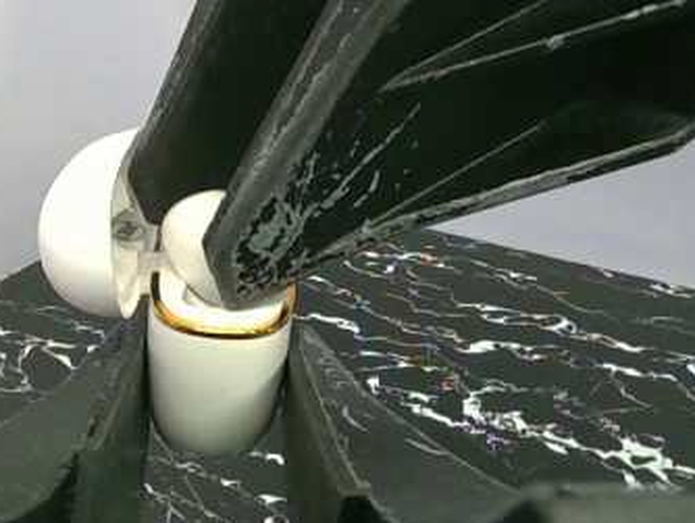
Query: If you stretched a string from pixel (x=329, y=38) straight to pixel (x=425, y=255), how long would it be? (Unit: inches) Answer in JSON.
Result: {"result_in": 29.6}
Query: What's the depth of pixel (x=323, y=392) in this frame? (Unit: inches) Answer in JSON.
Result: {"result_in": 4.3}
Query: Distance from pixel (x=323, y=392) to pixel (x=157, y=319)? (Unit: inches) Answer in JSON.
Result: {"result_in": 1.2}
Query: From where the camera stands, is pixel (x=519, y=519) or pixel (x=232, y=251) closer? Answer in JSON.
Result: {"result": "pixel (x=519, y=519)"}
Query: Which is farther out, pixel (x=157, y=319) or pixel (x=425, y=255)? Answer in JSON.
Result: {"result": "pixel (x=425, y=255)"}
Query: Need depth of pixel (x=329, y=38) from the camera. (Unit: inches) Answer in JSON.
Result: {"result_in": 4.2}
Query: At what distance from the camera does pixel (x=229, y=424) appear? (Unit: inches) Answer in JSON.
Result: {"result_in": 4.9}
